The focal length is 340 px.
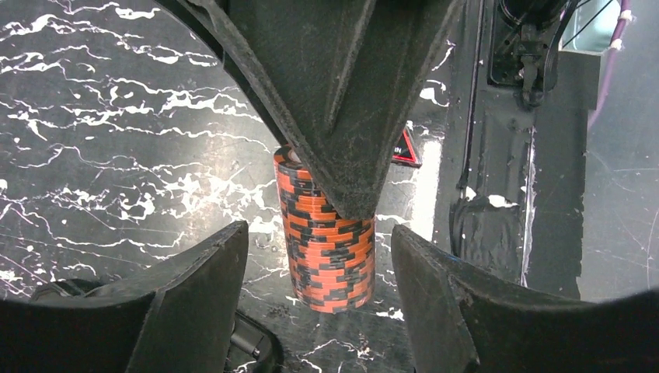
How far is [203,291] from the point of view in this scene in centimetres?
9.4

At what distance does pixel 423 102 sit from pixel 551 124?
0.137 meters

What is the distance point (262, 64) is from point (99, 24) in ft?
1.552

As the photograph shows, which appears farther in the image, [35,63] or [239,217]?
[35,63]

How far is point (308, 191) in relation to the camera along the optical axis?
119mm

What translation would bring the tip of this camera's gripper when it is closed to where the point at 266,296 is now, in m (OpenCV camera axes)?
(-0.058, 0.095, 0.205)

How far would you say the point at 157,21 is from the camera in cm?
42.1

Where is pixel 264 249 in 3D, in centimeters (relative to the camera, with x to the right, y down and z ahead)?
(-6.3, 6.4, 36.3)

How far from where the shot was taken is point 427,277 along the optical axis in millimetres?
96

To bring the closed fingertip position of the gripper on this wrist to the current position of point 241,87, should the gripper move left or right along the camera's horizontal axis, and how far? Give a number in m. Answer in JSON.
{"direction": "left", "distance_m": 0.031}

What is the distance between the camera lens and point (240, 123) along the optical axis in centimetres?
38.9

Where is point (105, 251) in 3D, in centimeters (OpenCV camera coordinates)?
(-24.6, 7.0, 37.6)

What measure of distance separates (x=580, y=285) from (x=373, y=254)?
30.8 centimetres

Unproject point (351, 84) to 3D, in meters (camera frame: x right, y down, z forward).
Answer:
(0.008, -0.031, 0.098)

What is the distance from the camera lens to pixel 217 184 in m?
0.379

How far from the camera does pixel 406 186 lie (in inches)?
14.26

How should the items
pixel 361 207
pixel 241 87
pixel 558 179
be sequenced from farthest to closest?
pixel 558 179 → pixel 241 87 → pixel 361 207

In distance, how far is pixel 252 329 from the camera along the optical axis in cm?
33.5

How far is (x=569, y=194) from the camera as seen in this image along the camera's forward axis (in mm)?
346

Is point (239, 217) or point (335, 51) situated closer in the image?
point (335, 51)

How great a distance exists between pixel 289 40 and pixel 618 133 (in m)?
0.417

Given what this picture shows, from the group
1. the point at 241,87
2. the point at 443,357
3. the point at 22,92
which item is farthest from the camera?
the point at 22,92

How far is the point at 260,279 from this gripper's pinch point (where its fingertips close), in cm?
23.1

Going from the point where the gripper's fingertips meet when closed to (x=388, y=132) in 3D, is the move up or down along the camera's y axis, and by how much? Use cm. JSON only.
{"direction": "up", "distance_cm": 3.6}

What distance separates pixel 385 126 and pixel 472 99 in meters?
0.318

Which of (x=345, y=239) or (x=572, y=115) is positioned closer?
(x=345, y=239)

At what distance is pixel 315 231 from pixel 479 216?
0.928 feet
